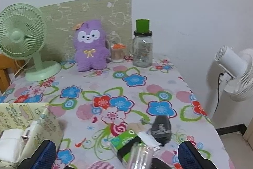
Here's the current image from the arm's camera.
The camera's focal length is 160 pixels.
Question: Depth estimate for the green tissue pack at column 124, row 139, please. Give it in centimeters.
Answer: 30.1 centimeters.

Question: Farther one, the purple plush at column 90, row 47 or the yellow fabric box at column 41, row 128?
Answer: The purple plush.

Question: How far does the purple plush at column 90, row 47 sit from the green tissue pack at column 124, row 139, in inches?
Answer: 16.8 inches.

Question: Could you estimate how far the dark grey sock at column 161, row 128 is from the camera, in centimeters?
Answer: 30.8 centimeters.

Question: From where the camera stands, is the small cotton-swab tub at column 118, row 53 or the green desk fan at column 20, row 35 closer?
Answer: The green desk fan.

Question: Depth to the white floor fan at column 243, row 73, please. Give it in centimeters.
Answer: 57.5 centimeters.

